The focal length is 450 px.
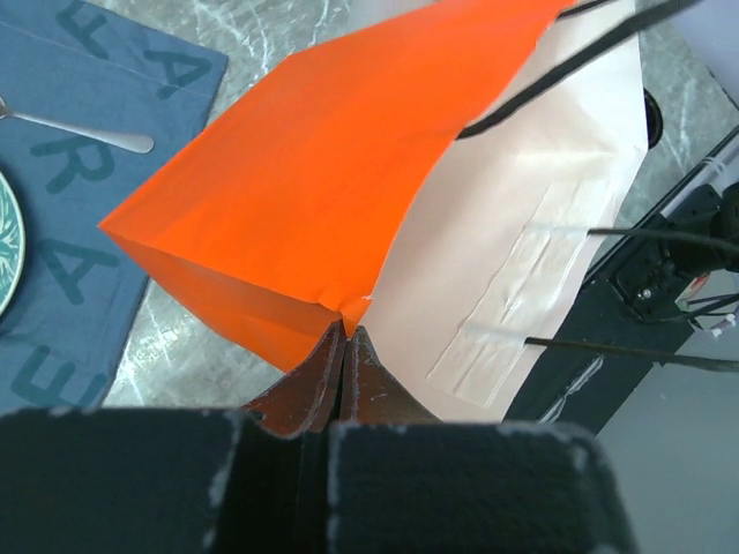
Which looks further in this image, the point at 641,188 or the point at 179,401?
the point at 641,188

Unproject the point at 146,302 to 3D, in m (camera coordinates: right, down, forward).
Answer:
(-0.187, 0.019, 0.379)

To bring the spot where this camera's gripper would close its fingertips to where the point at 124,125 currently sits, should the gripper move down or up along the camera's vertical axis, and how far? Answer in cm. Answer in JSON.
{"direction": "up", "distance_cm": 15.5}

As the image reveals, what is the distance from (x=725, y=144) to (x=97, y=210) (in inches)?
29.02

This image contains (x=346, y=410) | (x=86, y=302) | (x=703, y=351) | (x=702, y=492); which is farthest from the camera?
(x=703, y=351)

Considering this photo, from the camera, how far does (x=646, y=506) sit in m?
0.459

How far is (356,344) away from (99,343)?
0.324 metres

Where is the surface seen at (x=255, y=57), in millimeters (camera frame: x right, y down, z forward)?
(-111, -220, 442)

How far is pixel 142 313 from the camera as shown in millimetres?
377

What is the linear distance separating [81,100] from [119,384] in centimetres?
24.9

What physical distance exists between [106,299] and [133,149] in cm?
13.4

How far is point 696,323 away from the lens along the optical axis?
51.3 centimetres

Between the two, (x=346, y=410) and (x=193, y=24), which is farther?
(x=193, y=24)

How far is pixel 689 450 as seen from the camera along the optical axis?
0.483m

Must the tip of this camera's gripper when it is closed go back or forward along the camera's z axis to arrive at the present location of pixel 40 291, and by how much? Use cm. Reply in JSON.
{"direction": "forward", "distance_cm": 20.9}

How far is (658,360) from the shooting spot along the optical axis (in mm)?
491

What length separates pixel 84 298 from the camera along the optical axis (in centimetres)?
36.5

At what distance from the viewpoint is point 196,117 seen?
1.360ft

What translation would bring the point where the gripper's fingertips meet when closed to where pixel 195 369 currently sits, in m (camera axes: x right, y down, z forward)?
(-0.139, 0.058, 0.231)

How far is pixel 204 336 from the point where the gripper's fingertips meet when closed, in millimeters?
274

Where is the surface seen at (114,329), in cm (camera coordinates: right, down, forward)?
(-20.7, 4.1, 36.7)

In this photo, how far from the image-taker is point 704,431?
1.614 ft

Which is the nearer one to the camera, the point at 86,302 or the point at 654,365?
the point at 86,302

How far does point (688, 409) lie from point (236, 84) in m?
0.586

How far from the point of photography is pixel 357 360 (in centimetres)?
10.8

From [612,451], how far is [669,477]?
0.242ft

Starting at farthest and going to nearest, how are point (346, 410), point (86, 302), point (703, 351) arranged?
point (703, 351) → point (86, 302) → point (346, 410)
